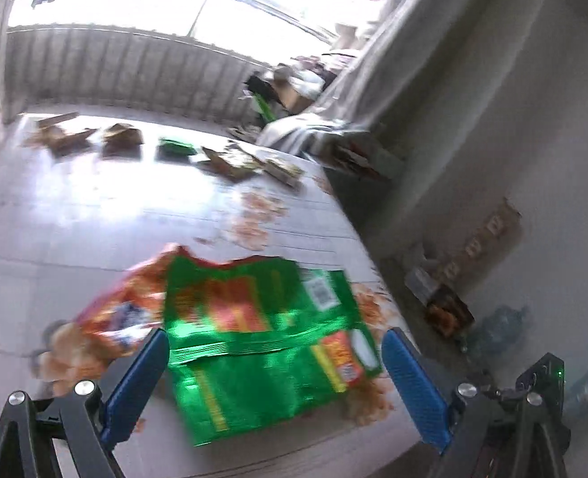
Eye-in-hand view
Compared with point (492, 276), is point (223, 467) closer to the camera? Yes or no?
yes
closest to cam between point (296, 208) and point (199, 56)?
In the depth comparison of point (296, 208) and point (199, 56), the closer one is point (296, 208).
Camera distance of point (301, 133)?
From the lens, point (301, 133) is about 41.0 inches away.
Along the viewing direction, how far away is point (397, 254)?
Point (397, 254) has a depth from the camera of 67.5 inches.
